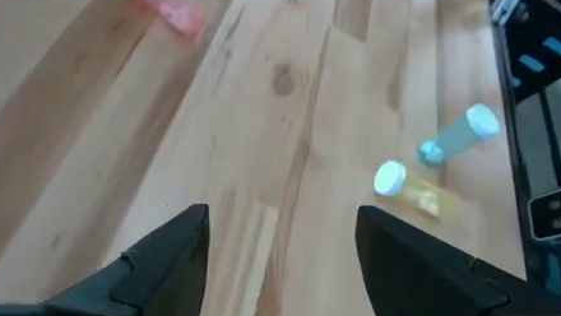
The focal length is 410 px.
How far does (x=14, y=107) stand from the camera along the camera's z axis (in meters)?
0.215

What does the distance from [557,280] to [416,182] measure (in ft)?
0.488

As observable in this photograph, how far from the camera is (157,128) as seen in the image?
0.252 metres

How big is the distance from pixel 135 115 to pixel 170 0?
0.104 metres

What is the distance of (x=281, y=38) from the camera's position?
0.348 metres

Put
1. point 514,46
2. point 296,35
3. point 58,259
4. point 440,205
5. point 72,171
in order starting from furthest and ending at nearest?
point 514,46 → point 296,35 → point 440,205 → point 72,171 → point 58,259

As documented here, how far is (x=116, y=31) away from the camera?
0.893 feet

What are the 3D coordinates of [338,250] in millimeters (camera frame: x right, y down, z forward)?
(37, 61, 274)

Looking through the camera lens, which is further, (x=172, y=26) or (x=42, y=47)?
(x=172, y=26)

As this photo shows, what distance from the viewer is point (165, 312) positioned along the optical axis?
0.065 meters

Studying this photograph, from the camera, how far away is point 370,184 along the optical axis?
12.49 inches

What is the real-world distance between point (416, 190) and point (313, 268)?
0.119 meters

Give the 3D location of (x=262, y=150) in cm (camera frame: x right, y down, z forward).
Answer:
(-1.3, -0.5, 28.3)

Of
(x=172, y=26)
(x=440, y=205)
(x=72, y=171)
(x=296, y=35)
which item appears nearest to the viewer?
(x=72, y=171)

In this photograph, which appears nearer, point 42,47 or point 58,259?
point 58,259

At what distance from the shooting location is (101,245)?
0.205 meters

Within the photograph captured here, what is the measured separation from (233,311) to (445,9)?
0.460 m

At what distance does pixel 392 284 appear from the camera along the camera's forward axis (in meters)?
0.088

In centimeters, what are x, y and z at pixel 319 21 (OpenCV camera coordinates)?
(3.6, -12.7, 38.6)

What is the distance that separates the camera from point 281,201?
10.66 inches

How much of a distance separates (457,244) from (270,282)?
169 millimetres

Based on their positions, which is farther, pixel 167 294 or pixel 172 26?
pixel 172 26

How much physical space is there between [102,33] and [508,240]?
360 mm
